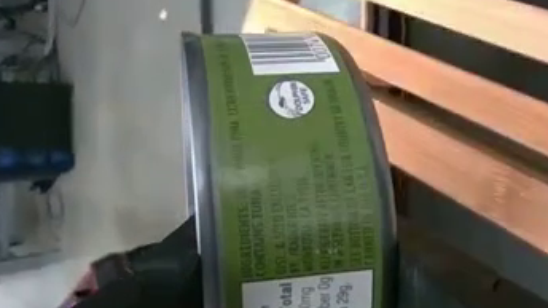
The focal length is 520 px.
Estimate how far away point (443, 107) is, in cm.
19.4
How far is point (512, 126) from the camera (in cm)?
16.7
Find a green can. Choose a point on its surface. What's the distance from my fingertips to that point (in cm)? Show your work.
Where the fingertips would meet: at (304, 227), depth ≈ 11.0 cm
Green can: at (289, 166), depth ≈ 8.7 cm
Forward = object depth − fingertip depth = 8.7 − 11.0 = -2.3 cm
Right of the fingertips ≈ -0.5 cm
Down from the fingertips ≈ -1.4 cm
Total distance = √(forward² + right² + down²) = √((-2.3)² + (-0.5)² + (-1.4)²) = 2.7 cm
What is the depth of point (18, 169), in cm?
234.4
